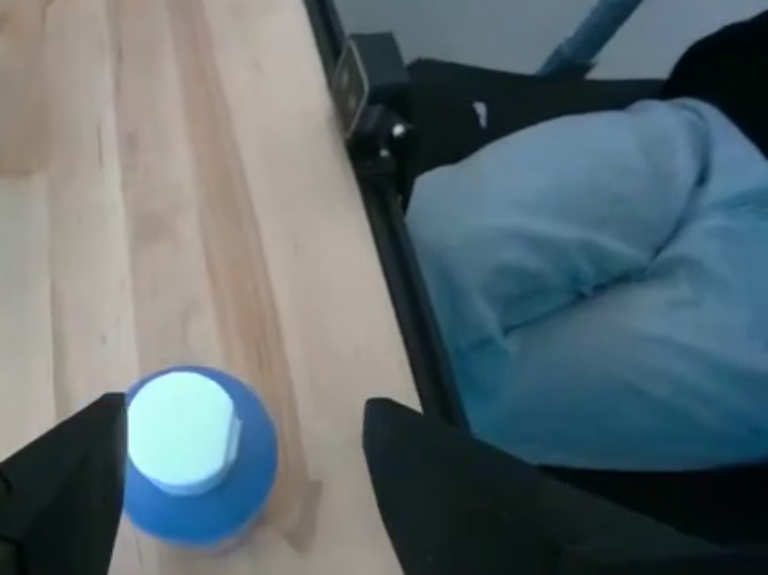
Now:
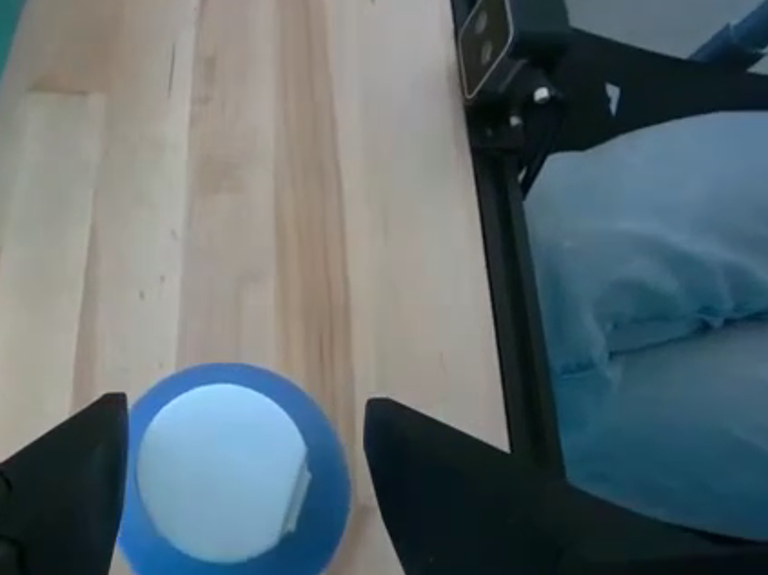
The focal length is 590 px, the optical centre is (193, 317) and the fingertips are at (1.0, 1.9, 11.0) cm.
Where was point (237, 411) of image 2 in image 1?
[188, 390]
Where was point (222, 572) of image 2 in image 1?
[192, 503]
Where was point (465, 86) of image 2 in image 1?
[342, 127]
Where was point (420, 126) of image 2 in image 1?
[312, 164]
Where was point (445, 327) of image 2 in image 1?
[357, 326]
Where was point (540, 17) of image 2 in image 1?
[385, 70]
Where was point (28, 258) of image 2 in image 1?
out of view
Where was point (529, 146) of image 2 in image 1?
[399, 170]
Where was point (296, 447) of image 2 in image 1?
[229, 405]
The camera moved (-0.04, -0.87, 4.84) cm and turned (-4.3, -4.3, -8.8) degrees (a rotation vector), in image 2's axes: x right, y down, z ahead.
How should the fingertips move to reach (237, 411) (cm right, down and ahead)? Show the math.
In image 1: (188, 390)
Lens distortion: small
Corrected for the turn = (188, 390) rotated by (4.3, 4.3, 8.8) degrees = (224, 347)
Disparity in y = 347 - 411 = -64 px
Pixels from centre = 347 - 317 = 30 px
Depth = (focal length * move down - pixels from centre * move ahead) / disparity = (590 * (-0.87) - 30 * 4.84) / (-64) = (-513.3 - 145.2) / (-64) = -658.5 / (-64) = 10.3 cm
Right of the camera = (x - centre x) * depth / focal length = (237 - 193) * 10.3 / 590 = 0.8 cm
Down from the camera = (y - centre y) * depth / focal length = (411 - 317) * 10.3 / 590 = 1.6 cm
Offset = (right, down, depth) - fingertips = (0.8, 1.6, 10.3) - (1.0, 1.9, 11.0) = (-0.2, -0.3, -0.7) cm
Between the fingers? yes
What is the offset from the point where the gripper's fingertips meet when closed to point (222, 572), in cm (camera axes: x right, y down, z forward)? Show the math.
In image 1: (192, 503)
Lens distortion: small
Corrected for the turn = (192, 503) rotated by (4.3, 4.3, 8.8) degrees = (211, 457)
Disparity in y = 457 - 572 = -115 px
Pixels from centre = 457 - 317 = 140 px
Depth = (focal length * move down - pixels from centre * move ahead) / disparity = (590 * (-0.87) - 140 * 4.84) / (-115) = (-513.3 - 677.6) / (-115) = -1190.9 / (-115) = 10.4 cm
Right of the camera = (x - centre x) * depth / focal length = (222 - 193) * 10.4 / 590 = 0.5 cm
Down from the camera = (y - centre y) * depth / focal length = (572 - 317) * 10.4 / 590 = 4.5 cm
Offset = (right, down, depth) - fingertips = (0.5, 4.5, 10.4) - (1.0, 1.9, 11.0) = (-0.5, 2.6, -0.6) cm
Between the fingers? no
